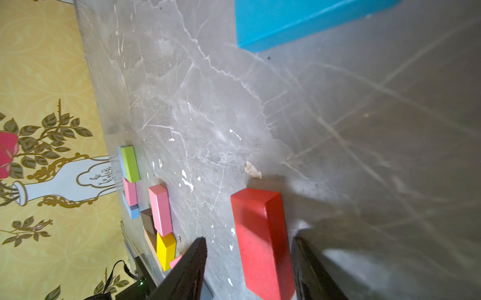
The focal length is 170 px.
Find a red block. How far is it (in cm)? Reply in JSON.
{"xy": [257, 215], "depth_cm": 9.2}
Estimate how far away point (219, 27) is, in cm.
10.8
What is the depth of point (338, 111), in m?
0.07
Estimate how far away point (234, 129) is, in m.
0.12
